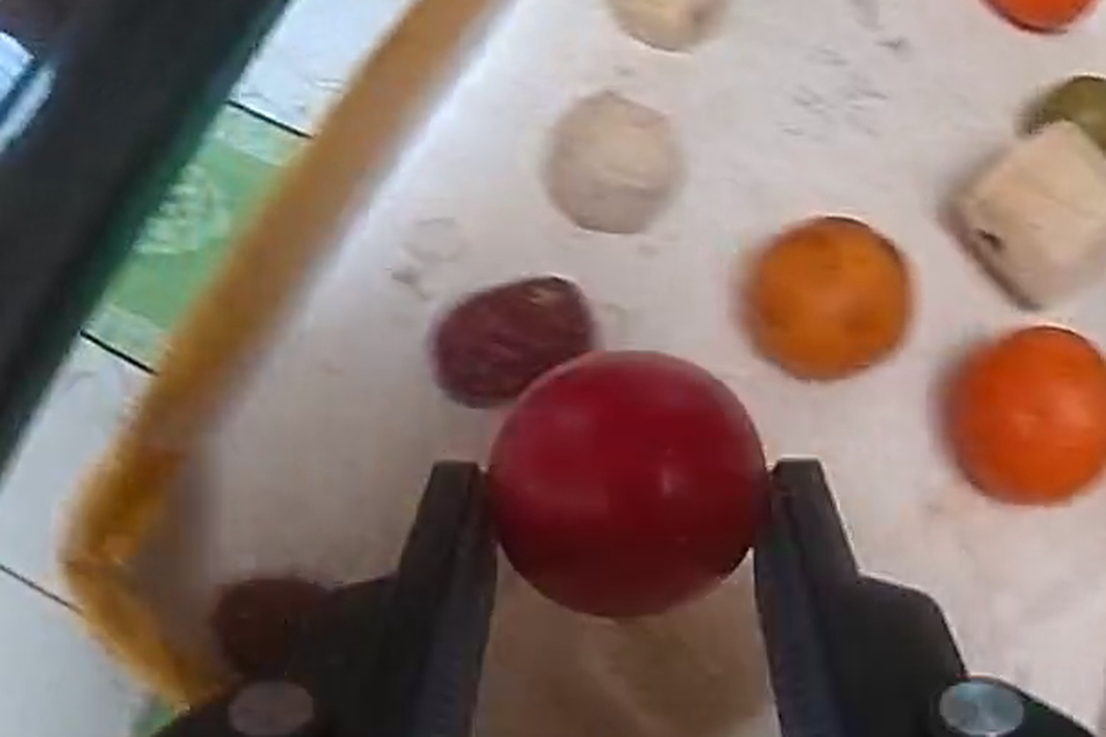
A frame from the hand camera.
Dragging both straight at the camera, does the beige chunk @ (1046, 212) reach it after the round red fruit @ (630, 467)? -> Yes
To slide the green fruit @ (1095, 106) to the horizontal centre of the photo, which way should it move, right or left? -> Left
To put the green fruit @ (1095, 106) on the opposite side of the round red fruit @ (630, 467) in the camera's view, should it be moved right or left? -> Left
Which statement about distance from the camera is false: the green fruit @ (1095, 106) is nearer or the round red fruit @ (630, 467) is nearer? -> The green fruit is nearer
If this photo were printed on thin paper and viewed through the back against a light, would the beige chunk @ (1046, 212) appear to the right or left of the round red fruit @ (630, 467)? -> Left
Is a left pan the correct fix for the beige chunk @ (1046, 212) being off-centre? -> No
